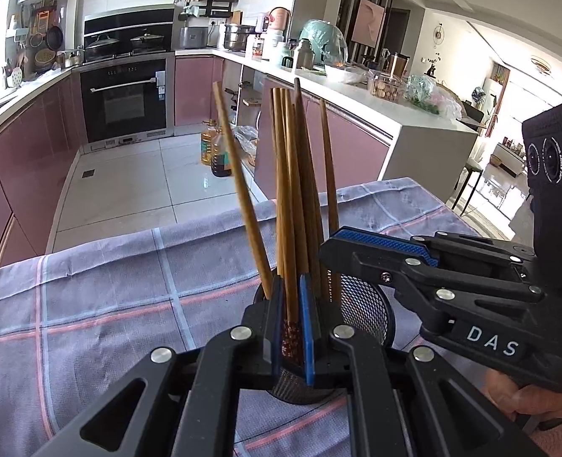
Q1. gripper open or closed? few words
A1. nearly closed, small gap

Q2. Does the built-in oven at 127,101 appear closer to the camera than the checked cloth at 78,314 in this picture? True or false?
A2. False

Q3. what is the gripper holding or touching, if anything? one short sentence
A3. Its jaw tips are at the brown chopstick-like sticks in the mesh cup, but it's not clear whether they're gripping one.

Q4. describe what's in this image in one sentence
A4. A wrist-camera view of a table with a checked cloth, where black gripper jaws are at a dark mesh cup of brown wooden sticks that look like chopsticks, with a pink-cabinet kitchen behind and a second black device marked DAS held by a hand on the right.

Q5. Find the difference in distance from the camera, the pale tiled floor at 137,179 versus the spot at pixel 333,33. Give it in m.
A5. Approximately 0.35 m

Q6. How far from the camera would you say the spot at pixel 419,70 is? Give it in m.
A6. Approximately 3.42 m

